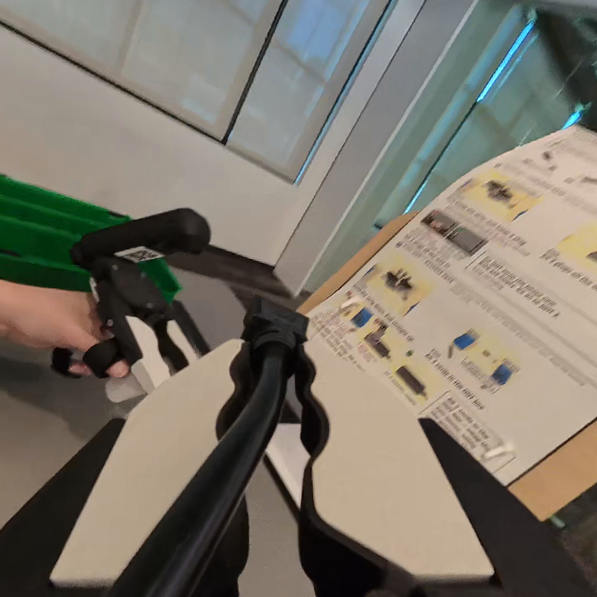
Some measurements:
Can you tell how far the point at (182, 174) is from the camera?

3.1 m

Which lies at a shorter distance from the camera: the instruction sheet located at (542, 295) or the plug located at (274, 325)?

the plug

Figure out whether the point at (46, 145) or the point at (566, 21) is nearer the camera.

the point at (46, 145)

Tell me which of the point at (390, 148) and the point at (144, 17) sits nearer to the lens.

the point at (144, 17)

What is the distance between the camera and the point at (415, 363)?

0.4 m

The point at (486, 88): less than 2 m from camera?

no

